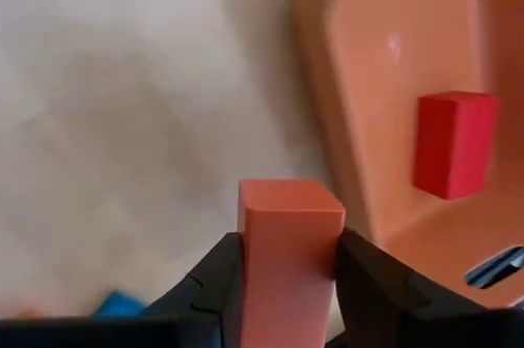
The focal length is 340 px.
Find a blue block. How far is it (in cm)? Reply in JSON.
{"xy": [120, 306], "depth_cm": 18.3}
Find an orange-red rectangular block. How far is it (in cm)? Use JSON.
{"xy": [291, 212], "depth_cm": 9.1}
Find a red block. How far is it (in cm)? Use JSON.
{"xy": [457, 113], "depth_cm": 18.7}
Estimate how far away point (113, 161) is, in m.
0.166
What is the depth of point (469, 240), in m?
0.222
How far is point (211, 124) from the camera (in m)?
0.175
